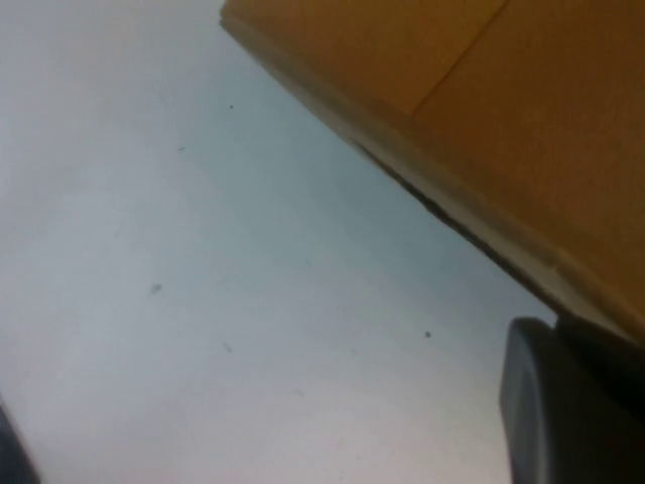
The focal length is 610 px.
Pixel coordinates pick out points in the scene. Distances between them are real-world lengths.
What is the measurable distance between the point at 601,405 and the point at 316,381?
0.31m

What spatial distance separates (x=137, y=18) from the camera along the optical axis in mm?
578

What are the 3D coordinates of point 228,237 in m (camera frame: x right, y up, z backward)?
(-0.063, 0.008, -0.448)

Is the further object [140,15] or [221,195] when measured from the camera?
[140,15]

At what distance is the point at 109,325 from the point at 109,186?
0.12m

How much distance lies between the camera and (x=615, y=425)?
7.7cm

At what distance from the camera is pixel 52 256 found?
19.31 inches

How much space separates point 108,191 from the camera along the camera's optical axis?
0.50 metres

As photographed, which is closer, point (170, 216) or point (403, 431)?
point (403, 431)

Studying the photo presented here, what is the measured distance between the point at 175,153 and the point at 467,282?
0.26 m

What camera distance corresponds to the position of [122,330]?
17.37 inches

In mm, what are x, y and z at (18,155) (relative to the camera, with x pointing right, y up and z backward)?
(-264, 83, -548)

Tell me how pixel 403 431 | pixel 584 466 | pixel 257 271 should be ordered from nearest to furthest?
1. pixel 584 466
2. pixel 403 431
3. pixel 257 271

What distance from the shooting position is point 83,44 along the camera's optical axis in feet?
1.92

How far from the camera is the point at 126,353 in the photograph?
432 mm

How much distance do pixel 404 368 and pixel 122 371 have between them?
0.648 ft

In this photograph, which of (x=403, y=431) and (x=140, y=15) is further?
(x=140, y=15)

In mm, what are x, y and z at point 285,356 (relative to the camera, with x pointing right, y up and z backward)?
(-19, -70, -395)

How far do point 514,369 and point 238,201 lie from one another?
0.36 metres

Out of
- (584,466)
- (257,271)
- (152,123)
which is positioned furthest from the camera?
(152,123)

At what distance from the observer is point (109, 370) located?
0.43 metres

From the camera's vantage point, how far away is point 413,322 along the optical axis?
1.252 feet

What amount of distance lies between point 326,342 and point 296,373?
27 millimetres
